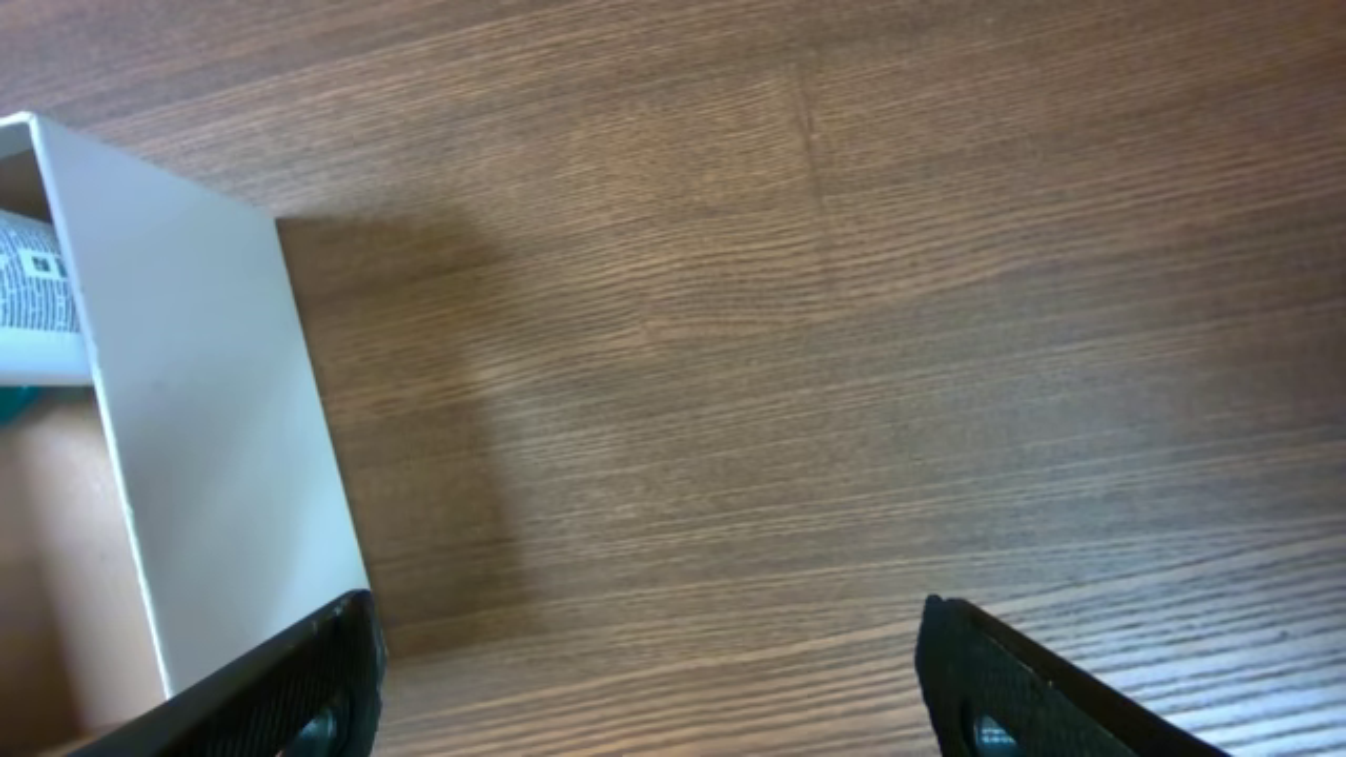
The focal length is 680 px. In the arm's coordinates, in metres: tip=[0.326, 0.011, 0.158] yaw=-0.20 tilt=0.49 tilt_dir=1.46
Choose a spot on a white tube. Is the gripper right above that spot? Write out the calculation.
White tube: pixel (45, 360)
Where the gripper would land: (689, 494)
Error right in the image ≈ -0.189 m
Error up in the image ≈ 0.046 m
Image right, in the arm's axes = (cos(yaw), sin(yaw)) = (cos(-0.20), sin(-0.20)) = (0.980, -0.199)
Image up, in the arm's axes = (-sin(yaw), cos(yaw)) = (0.199, 0.980)
Move = error right × image right + error up × image up = -0.189 × (0.980, -0.199) + 0.046 × (0.199, 0.980) = (-0.176, 0.083) m
Goal = tip + move = (0.326, 0.011) + (-0.176, 0.083) = (0.150, 0.094) m
Distance to move = √((-0.176)² + 0.083²) = 0.195 m
Lined up (within 0.02 m)? 0.195 ≥ 0.02, so no
